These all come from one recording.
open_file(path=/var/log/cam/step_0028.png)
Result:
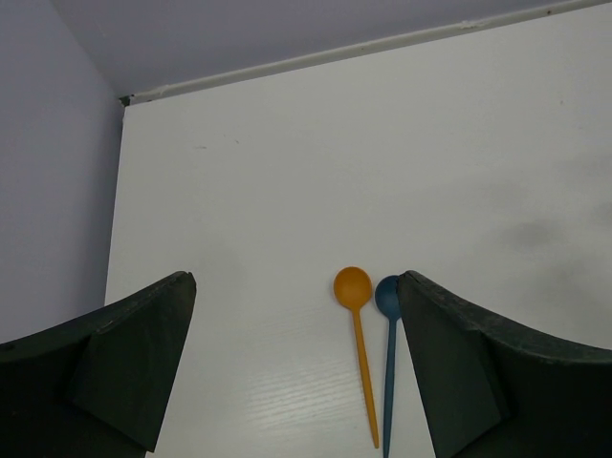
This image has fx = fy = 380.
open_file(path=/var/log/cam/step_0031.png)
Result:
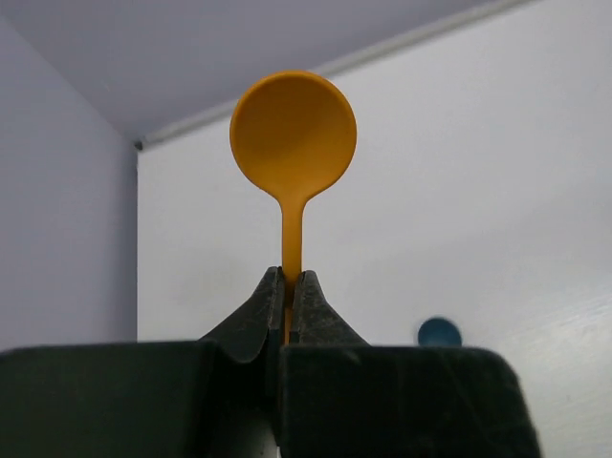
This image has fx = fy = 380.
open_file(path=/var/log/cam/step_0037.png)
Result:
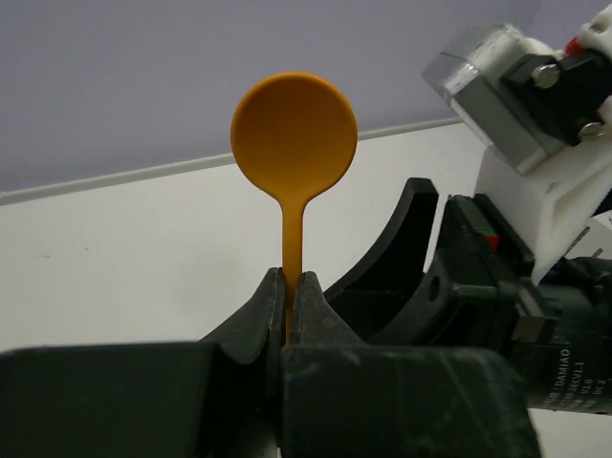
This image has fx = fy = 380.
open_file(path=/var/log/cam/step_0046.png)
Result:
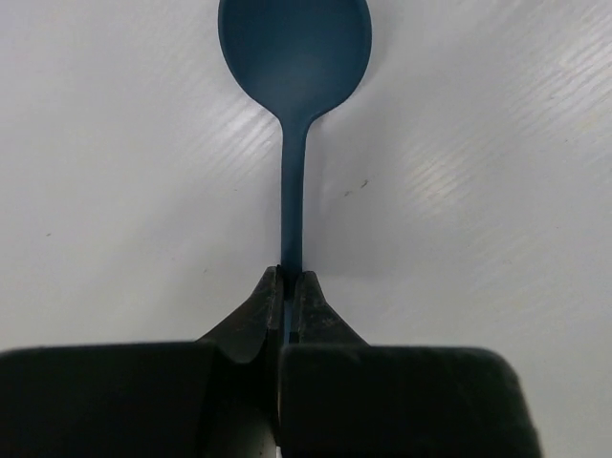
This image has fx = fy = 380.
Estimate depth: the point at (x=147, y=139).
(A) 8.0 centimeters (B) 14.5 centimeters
B
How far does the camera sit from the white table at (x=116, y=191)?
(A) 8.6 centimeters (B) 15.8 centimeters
B
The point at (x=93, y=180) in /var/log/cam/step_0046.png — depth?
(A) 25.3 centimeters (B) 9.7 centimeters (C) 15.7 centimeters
C
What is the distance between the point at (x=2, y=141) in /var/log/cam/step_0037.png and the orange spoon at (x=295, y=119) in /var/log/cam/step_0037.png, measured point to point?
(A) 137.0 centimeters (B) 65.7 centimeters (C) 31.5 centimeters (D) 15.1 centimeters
B
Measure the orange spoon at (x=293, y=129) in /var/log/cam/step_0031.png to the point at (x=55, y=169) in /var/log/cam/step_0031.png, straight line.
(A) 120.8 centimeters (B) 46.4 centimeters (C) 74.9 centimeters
B
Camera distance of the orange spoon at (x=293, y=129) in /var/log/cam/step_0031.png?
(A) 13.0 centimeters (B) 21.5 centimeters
A
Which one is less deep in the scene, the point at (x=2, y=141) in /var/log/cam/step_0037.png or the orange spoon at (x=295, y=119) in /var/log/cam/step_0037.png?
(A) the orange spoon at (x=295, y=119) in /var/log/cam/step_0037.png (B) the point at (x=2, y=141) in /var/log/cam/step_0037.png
A
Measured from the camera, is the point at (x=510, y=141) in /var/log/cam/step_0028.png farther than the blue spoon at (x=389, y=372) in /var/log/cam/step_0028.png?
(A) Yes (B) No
A
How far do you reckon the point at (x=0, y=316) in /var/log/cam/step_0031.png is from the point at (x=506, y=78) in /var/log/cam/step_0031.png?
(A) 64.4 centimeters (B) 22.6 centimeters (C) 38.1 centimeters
A
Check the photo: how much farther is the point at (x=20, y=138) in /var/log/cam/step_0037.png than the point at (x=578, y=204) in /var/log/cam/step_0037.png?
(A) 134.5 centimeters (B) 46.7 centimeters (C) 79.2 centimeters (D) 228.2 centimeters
B
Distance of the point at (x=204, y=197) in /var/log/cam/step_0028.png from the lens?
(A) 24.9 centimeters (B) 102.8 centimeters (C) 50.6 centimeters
C
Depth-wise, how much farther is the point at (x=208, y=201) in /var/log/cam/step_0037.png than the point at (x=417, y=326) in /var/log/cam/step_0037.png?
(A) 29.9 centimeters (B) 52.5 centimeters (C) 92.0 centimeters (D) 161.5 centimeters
B
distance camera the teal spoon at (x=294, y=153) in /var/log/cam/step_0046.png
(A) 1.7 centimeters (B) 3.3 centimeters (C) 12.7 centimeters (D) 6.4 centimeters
C
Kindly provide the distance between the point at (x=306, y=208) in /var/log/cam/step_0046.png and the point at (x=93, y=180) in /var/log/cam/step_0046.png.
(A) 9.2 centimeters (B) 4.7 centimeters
A
